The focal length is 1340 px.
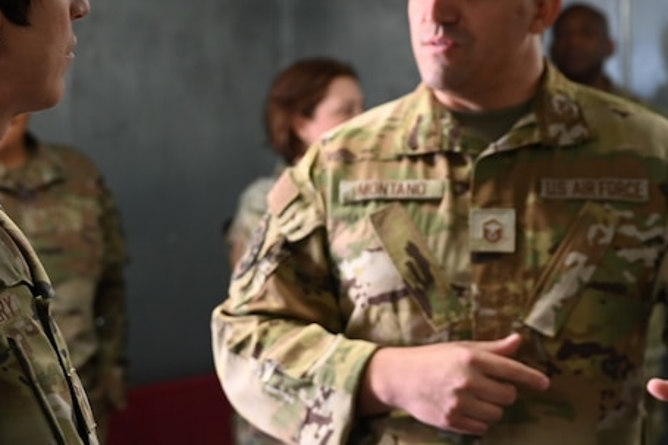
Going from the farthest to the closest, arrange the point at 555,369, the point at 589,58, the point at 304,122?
the point at 589,58, the point at 304,122, the point at 555,369

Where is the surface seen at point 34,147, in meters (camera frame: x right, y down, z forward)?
(-0.92, -0.23, 4.10)

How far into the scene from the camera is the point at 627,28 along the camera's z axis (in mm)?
4837

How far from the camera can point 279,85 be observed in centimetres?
381

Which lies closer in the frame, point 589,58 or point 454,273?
point 454,273

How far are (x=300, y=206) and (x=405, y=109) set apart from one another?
0.79ft

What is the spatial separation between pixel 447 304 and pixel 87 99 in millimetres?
3137

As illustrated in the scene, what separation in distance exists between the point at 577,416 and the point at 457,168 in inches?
17.1

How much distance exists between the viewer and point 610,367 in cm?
207

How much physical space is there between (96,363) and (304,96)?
3.70 ft

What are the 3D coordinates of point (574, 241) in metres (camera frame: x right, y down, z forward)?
(0.37, 0.03, 2.09)

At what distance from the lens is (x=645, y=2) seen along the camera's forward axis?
15.8 ft

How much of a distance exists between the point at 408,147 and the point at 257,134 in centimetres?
362

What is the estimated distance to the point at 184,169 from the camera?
542 cm

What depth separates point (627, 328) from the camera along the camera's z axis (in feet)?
6.87

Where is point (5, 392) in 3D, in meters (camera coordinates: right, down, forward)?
(-0.30, 0.16, 1.21)

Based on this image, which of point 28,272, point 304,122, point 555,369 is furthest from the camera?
point 304,122

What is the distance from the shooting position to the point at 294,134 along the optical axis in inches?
150

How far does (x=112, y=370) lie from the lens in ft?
13.8

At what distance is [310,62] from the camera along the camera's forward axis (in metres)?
3.85

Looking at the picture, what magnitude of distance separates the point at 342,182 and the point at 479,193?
0.23 m

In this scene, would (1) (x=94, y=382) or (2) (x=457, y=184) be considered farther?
(1) (x=94, y=382)

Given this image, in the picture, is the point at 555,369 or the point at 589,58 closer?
the point at 555,369
